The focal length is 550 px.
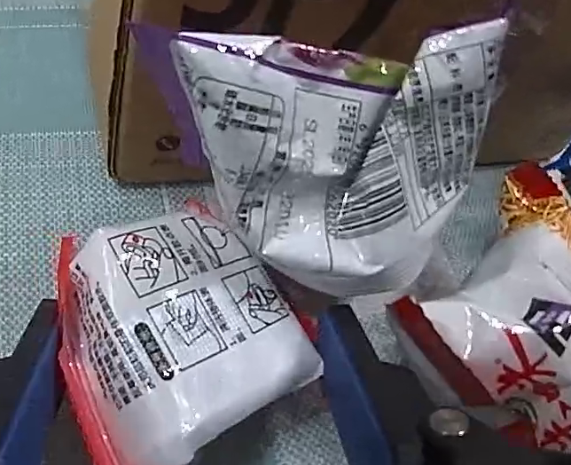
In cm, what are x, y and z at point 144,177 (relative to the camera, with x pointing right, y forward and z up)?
(-4.2, 15.7, 1.6)

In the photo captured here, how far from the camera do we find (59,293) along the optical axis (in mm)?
111

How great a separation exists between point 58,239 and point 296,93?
85 millimetres

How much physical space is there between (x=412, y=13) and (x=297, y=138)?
58 mm

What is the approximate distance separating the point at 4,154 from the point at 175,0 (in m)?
0.083

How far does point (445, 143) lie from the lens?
4.30 inches

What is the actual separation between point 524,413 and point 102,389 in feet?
0.311

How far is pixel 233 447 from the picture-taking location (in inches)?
5.00

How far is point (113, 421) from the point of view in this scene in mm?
97

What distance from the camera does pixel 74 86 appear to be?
0.178 m

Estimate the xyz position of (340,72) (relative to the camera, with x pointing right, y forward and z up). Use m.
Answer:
(0.011, 0.099, 0.029)

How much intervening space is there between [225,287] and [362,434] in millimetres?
45

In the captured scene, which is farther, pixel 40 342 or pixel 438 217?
pixel 438 217

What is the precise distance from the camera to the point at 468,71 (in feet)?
0.343

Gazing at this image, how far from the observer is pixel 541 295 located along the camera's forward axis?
12.3cm

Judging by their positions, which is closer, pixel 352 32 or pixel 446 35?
pixel 446 35

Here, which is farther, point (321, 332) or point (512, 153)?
point (512, 153)

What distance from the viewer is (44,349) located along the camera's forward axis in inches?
3.71

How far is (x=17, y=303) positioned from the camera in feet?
0.424

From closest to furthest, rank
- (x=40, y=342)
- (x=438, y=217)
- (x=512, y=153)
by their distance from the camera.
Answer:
(x=40, y=342), (x=438, y=217), (x=512, y=153)

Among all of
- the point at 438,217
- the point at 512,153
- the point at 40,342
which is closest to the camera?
the point at 40,342

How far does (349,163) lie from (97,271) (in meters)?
0.055

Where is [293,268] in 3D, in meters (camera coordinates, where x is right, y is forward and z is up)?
(0.002, 0.110, -0.007)
